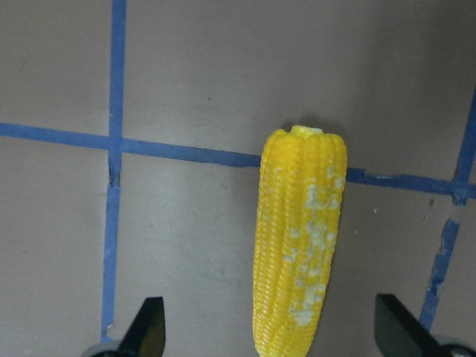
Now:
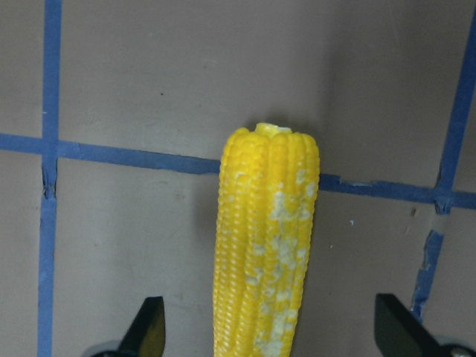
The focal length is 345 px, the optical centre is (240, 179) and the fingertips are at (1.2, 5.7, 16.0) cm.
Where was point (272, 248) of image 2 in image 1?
[306, 232]
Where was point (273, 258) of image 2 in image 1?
[306, 240]
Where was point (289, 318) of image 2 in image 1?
[319, 291]
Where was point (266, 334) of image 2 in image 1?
[299, 304]
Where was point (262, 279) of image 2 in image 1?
[297, 257]
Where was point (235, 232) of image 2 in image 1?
[274, 218]
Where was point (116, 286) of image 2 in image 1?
[168, 262]
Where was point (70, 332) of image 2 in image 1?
[129, 299]
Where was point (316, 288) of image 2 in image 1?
[342, 267]
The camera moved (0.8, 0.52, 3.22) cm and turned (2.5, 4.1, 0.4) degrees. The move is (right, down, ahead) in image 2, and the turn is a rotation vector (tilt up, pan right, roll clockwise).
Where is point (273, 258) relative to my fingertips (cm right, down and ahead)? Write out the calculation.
Match in image 1: (306, 240)
Lens distortion: small
Without the rotation = (306, 240) rotated by (-2.5, -4.1, -0.4) degrees = (282, 255)
Disparity in x = 282 − 273 = 9 px, too small to triangulate
Depth by eye ≈ 16.6 cm
Right of the camera = (x − centre x) × depth ÷ focal length = (273 − 240) × 16.6 ÷ 345 = 1.6 cm
Down from the camera = (y − centre y) × depth ÷ focal length = (258 − 179) × 16.6 ÷ 345 = 3.8 cm
From the fingertips = (right, down, depth) − fingertips = (1.6, 3.8, 16.6) − (1.2, 5.7, 16.0) = (0.4, -1.9, 0.6) cm
Is that point where the fingertips would close? no
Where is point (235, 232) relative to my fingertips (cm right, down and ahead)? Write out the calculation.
Match in image 1: (274, 218)
Lens distortion: small
Without the rotation = (274, 218) rotated by (-2.5, -4.1, -0.4) degrees = (250, 233)
Disparity in x = 250 − 235 = 15 px
Pixels from centre = 250 − 240 = 10 px
Depth = (focal length × move right − pixels from centre × move ahead) ÷ disparity = (345 × 0.8 − 10 × 3.22) ÷ 15 = (276 − 32.2) ÷ 15 = 243.8 ÷ 15 = 16.3 cm
Right of the camera = (x − centre x) × depth ÷ focal length = (235 − 240) × 16.3 ÷ 345 = -0.2 cm
Down from the camera = (y − centre y) × depth ÷ focal length = (232 − 179) × 16.3 ÷ 345 = 2.5 cm
From the fingertips = (right, down, depth) − fingertips = (-0.2, 2.5, 16.3) − (1.2, 5.7, 16.0) = (-1.4, -3.2, 0.3) cm
Is that point where the fingertips would close? no
